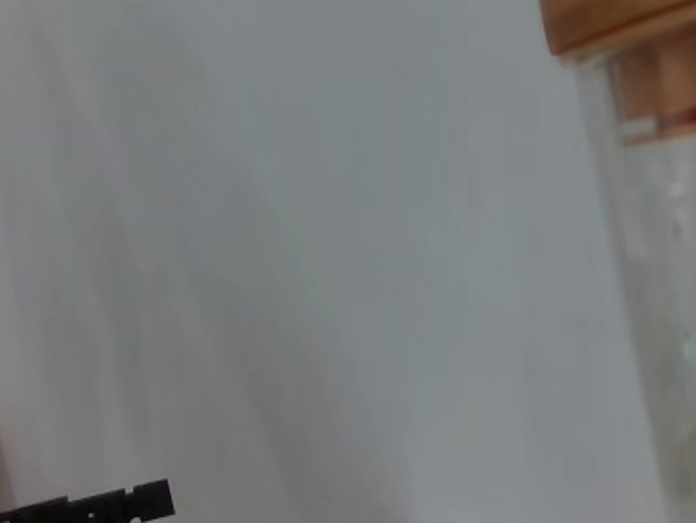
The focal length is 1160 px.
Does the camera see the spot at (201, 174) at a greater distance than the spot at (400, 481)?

Yep.

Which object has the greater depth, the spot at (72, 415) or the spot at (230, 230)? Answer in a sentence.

Comparing how far the spot at (72, 415) and the spot at (230, 230) are from the camera, the farther is the spot at (72, 415).

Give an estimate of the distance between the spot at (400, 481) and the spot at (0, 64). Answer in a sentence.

The direct distance between the spot at (400, 481) and the spot at (0, 64) works out to 846 millimetres.

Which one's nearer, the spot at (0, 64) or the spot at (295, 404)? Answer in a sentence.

Out of the spot at (0, 64) and the spot at (295, 404), closest to the camera is the spot at (295, 404).

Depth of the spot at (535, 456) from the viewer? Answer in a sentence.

The spot at (535, 456) is at a depth of 814 millimetres.

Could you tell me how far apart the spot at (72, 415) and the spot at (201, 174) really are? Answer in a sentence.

Between the spot at (72, 415) and the spot at (201, 174), the distance is 616 millimetres.

